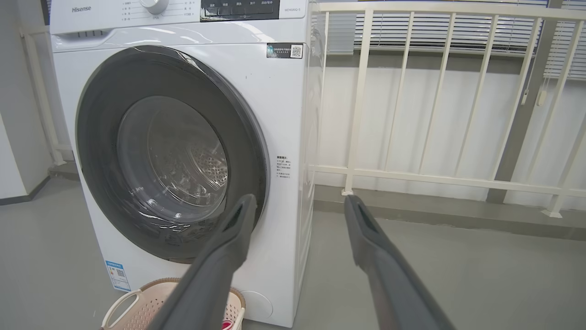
extra depth of the spot at pixel [123, 217] over the spot at pixel [290, 147] = 11.0 cm.
the spot at pixel [427, 25] depth from viewpoint = 114.3 cm.
the spot at pixel [104, 141] depth value = 53.4 cm.
